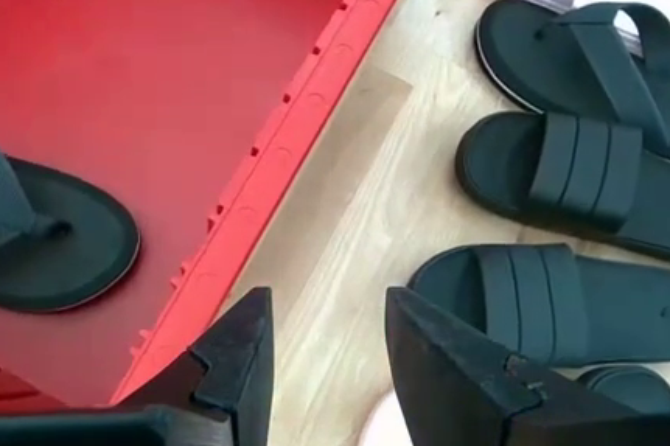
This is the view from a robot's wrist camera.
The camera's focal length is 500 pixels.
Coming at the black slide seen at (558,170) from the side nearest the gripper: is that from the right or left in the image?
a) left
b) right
a
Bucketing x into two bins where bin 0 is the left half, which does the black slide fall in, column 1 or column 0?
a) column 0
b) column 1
b
